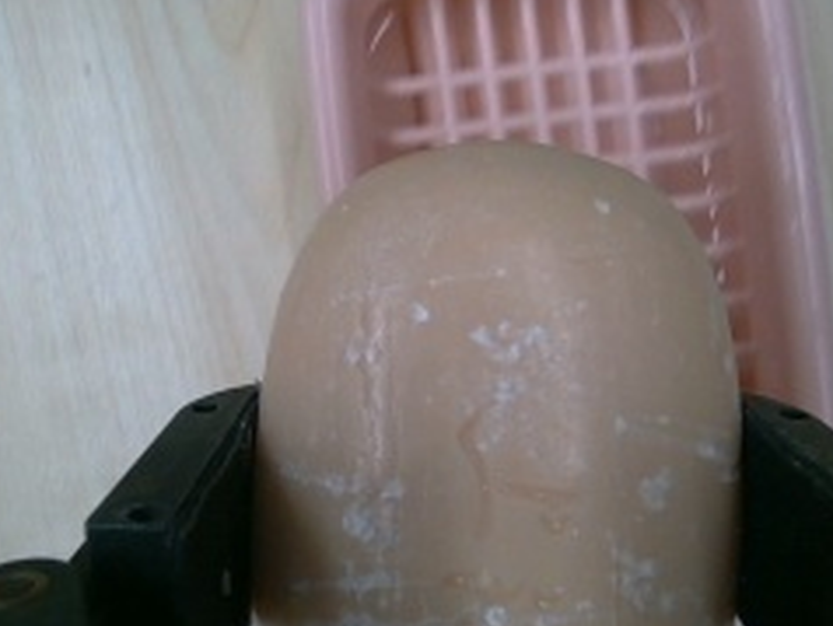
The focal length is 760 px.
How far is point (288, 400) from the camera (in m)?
0.077
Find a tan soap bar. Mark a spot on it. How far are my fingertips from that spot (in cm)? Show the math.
Where the fingertips would meet: pixel (471, 425), depth ≈ 11.2 cm
Tan soap bar: pixel (491, 564), depth ≈ 6.8 cm
Ahead = object depth - fingertip depth = 6.8 - 11.2 = -4.4 cm
Right of the fingertips ≈ -0.2 cm
Down from the fingertips ≈ 1.0 cm
Total distance = sqrt(ahead^2 + right^2 + down^2) = sqrt((-4.4)^2 + (-0.2)^2 + 1.0^2) = 4.5 cm
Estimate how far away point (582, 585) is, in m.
0.068
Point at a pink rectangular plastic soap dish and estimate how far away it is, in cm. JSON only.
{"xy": [621, 61], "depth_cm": 14.2}
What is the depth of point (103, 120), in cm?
16.6
